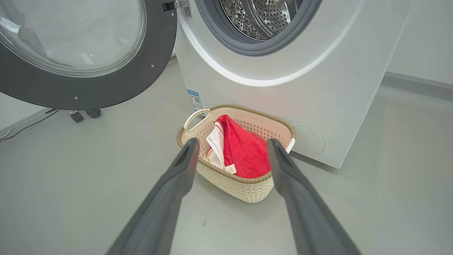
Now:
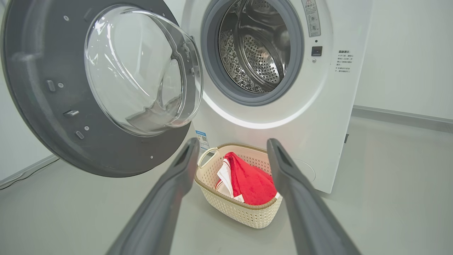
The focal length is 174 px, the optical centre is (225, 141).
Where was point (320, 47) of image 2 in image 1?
out of view
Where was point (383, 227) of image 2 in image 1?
[396, 209]
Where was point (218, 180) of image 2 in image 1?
[209, 147]
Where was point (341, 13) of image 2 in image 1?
out of view
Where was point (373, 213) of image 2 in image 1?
[386, 192]
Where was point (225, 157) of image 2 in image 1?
[218, 120]
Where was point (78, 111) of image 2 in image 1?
out of view
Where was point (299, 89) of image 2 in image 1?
[318, 27]
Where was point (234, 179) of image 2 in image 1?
[227, 146]
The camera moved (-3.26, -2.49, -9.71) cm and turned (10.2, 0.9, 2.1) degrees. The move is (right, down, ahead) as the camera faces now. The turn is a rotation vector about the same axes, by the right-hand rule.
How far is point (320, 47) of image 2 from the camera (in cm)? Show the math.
Match in image 1: out of view, so can't triangulate
Depth ≈ 37.8 cm
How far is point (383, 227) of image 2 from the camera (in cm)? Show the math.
Match in image 1: (396, 209)
Lens distortion: too large to triangulate
Depth ≈ 46.3 cm
